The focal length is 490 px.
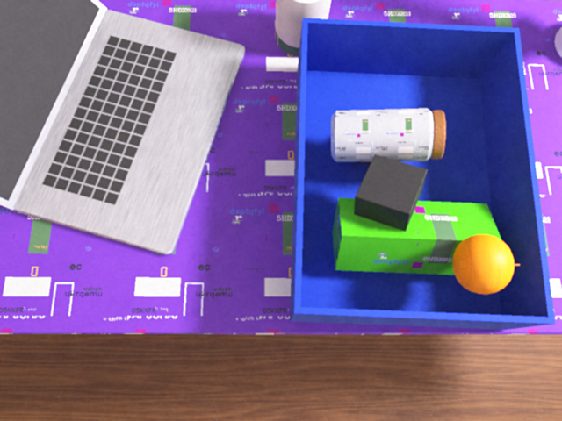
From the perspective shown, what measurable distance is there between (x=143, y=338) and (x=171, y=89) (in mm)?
724

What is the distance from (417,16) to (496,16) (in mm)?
135

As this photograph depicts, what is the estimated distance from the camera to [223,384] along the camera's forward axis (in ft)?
3.978

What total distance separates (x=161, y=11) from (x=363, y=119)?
41.1cm

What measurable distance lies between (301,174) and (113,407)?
894 mm

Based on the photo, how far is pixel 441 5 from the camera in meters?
0.832

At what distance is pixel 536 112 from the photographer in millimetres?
777

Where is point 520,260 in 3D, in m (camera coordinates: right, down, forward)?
(0.309, 0.065, 0.634)

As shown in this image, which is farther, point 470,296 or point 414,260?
point 470,296

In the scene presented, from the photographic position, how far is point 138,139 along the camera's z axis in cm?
73.2

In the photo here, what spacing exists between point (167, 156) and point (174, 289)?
0.644 feet

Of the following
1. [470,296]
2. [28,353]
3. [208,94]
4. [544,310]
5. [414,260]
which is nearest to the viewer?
[544,310]

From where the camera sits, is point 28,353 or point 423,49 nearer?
point 423,49

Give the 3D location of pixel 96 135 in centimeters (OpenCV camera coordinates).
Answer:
(-27.6, -11.2, 73.3)

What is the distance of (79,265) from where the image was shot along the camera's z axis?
688mm

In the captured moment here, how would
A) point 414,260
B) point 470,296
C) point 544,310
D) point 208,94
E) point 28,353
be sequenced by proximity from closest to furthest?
point 544,310
point 414,260
point 470,296
point 208,94
point 28,353

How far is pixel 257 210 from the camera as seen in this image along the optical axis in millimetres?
718

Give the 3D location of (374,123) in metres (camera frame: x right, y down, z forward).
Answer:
(0.120, -0.113, 0.632)

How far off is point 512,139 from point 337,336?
73.8 cm

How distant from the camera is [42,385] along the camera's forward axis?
3.941 feet

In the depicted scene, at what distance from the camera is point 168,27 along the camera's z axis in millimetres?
791

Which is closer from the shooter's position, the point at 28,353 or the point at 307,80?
the point at 307,80

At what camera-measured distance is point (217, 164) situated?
738 millimetres
